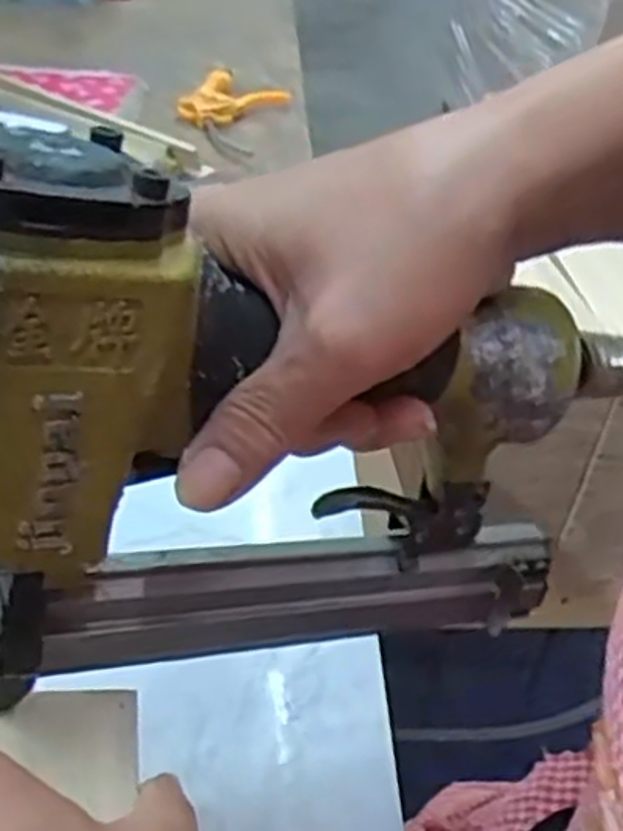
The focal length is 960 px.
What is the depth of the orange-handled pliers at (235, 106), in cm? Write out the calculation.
Edges: (186, 123), (285, 89)
Actual size parallel to the image plane: about 10.8 cm
Size in the image = sqrt((285 - 186)^2 + (123 - 89)^2) = 105 px
Depth = focal length * actual size / size in the image = 960 * 10.8 / 105 = 98.7 cm
